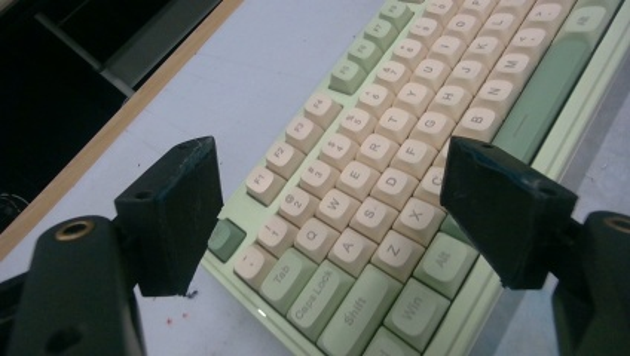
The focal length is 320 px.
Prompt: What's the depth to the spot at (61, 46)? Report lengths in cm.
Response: 125.6

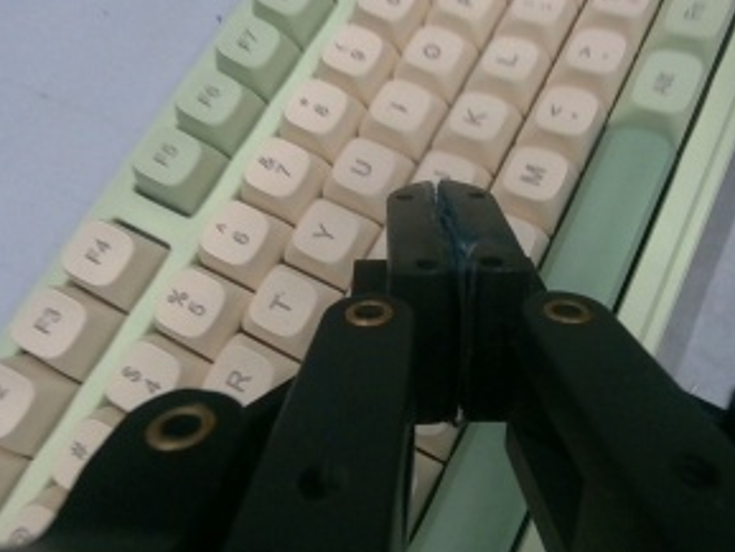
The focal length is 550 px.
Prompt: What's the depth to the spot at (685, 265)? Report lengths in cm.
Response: 11.9

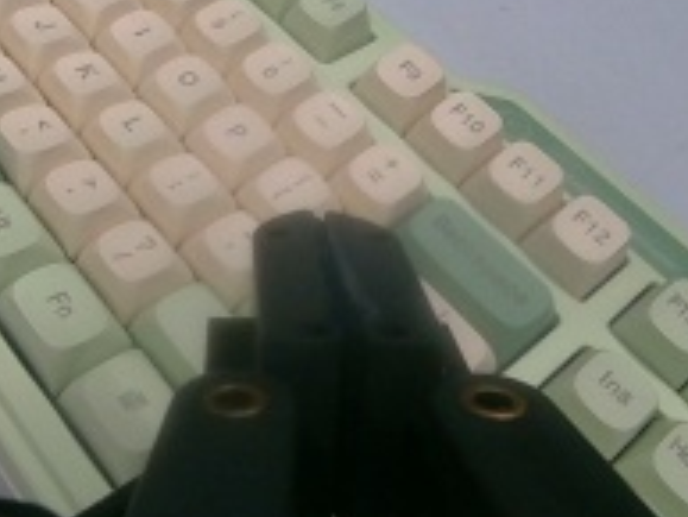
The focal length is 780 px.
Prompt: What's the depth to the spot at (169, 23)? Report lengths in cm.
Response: 19.2

